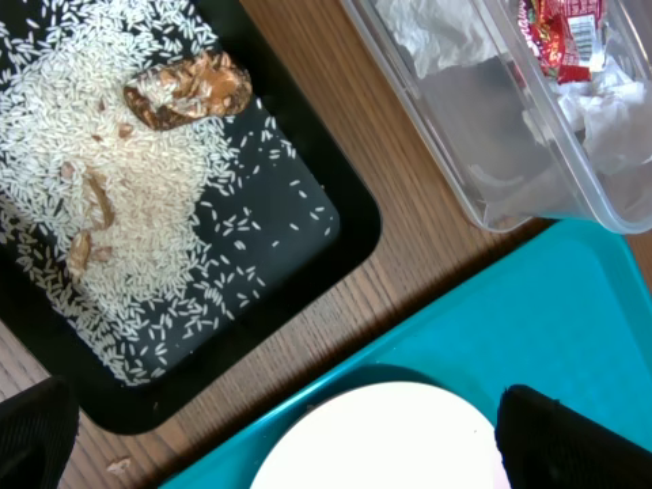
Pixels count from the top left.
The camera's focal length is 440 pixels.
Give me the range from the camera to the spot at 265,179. About 26.5 cm
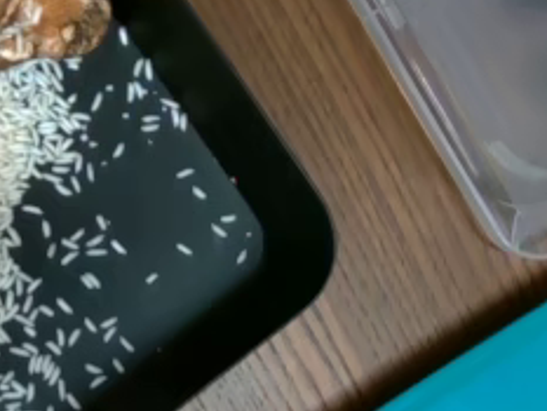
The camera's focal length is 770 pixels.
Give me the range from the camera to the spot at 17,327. About 24.9 cm
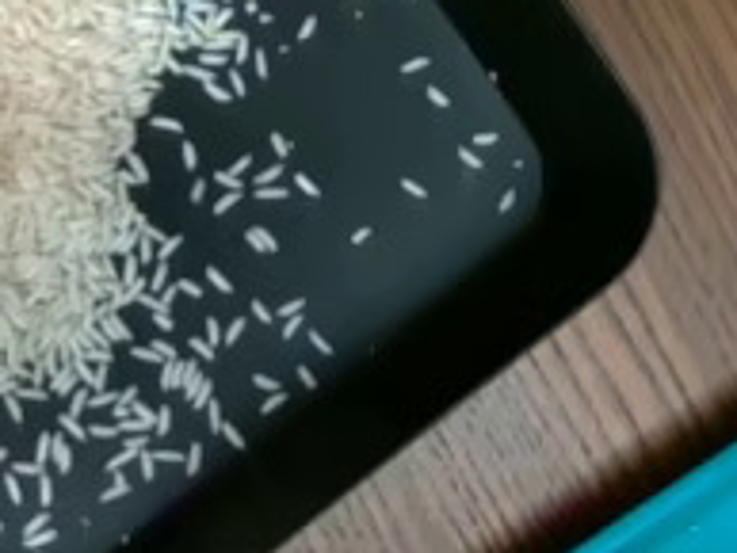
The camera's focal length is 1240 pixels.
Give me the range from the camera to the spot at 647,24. About 28.4 cm
